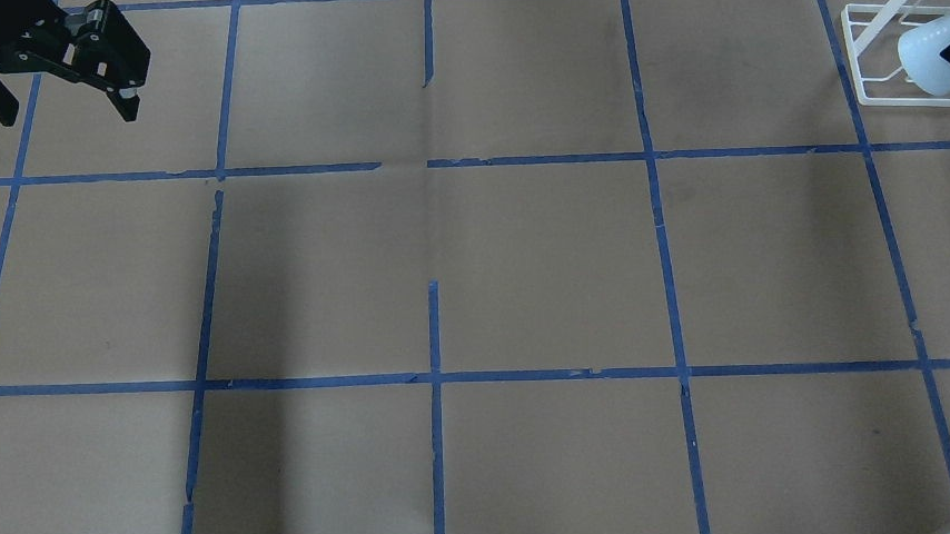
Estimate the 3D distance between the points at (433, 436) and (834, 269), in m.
0.45
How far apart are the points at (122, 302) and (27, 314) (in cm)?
10.2
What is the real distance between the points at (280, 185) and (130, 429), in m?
0.30
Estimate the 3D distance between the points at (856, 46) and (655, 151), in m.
0.27
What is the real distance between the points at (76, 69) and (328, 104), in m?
0.44
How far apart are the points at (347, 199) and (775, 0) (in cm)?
57.4
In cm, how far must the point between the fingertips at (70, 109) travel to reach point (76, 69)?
7.9
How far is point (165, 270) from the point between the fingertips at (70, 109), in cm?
31.8
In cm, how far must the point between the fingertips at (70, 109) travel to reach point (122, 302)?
32.6
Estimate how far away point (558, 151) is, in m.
0.88
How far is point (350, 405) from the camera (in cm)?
77.7
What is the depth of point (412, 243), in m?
0.85
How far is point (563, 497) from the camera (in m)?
0.73
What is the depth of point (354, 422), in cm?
77.2
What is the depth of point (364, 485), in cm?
74.6
